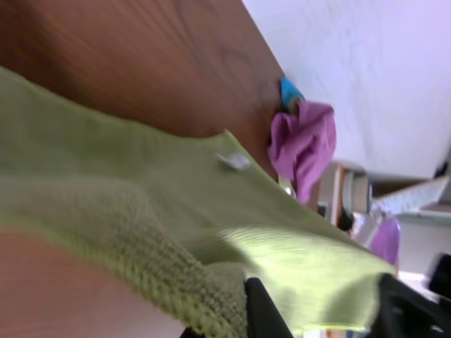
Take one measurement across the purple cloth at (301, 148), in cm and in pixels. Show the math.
Physical size ≈ 18.4 cm
Endpoints: (296, 191), (307, 101)
Size in the image = √((307 − 296)² + (191 − 101)²) = 91 px
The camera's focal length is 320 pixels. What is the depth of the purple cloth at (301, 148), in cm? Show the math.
Depth = focal length × physical size / size in the image = 320 × 18.4 / 91 = 64.7 cm
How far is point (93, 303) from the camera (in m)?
0.271
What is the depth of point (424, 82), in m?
0.695
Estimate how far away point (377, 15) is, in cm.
52.8
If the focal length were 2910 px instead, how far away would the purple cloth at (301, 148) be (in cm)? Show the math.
Depth = focal length × physical size / size in the image = 2910 × 18.4 / 91 = 588.4 cm
